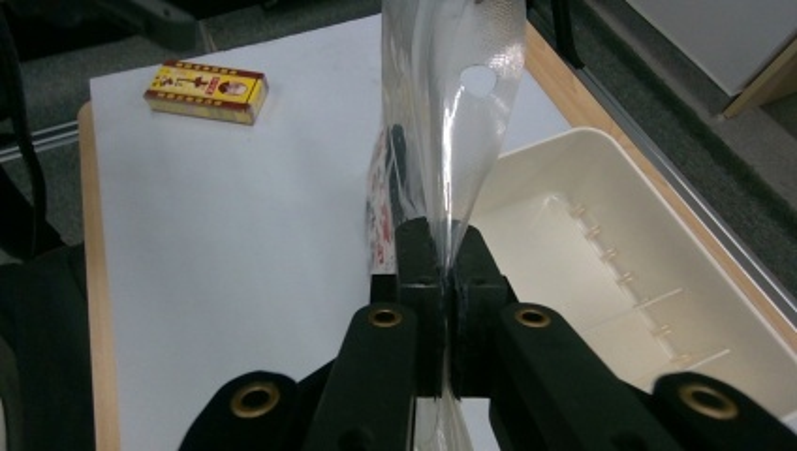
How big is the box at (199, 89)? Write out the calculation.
Real span ≈ 13.1 cm
Edge pixels: (150, 83), (264, 99)
Apparent span = sqrt((264 - 150)^2 + (99 - 83)^2) = 115 px
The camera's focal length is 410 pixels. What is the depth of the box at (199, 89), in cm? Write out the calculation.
Distance from the camera = focal length * real span / apparent span = 410 * 13.1 / 115 = 46.7 cm
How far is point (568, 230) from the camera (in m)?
0.390
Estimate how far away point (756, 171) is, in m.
1.167
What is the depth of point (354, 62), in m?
0.503
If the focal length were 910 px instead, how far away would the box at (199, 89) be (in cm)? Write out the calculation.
Distance from the camera = focal length * real span / apparent span = 910 * 13.1 / 115 = 103.7 cm
